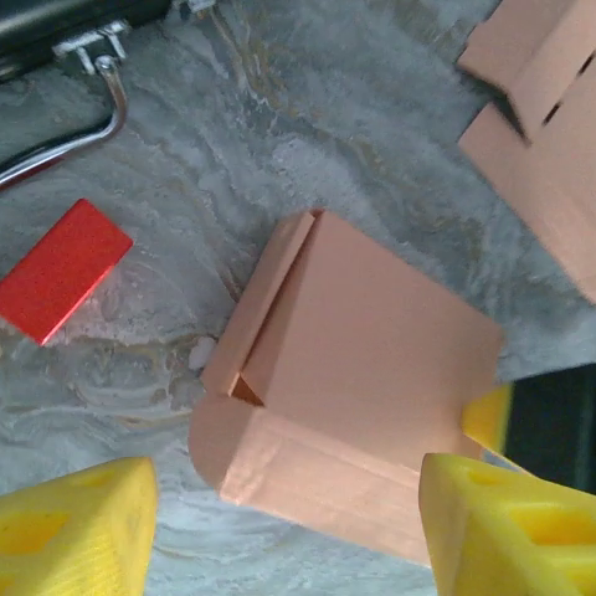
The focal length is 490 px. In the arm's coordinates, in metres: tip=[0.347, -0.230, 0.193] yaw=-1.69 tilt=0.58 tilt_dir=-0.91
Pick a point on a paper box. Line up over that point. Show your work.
Paper box: pixel (373, 361)
Going straight down, the gripper lands at: (143, 351)
Error right in the picture ≈ 0.098 m
Error up in the picture ≈ -0.002 m
Picture right, in the arm's axes = (cos(yaw), sin(yaw)) = (cos(-1.69), sin(-1.69)) = (-0.119, -0.993)
Picture up, in the arm's axes = (-sin(yaw), cos(yaw)) = (0.993, -0.119)
Move = error right × picture right + error up × picture up = 0.098 × (-0.119, -0.993) + (-0.002) × (0.993, -0.119) = (-0.014, -0.097) m
Target = tip + move = (0.347, -0.230) + (-0.014, -0.097) = (0.333, -0.327) m
Length of the move = √((-0.014)² + (-0.097)²) = 0.098 m
Lined up before the move (within 0.02 m)? 0.098 ≥ 0.02, so no
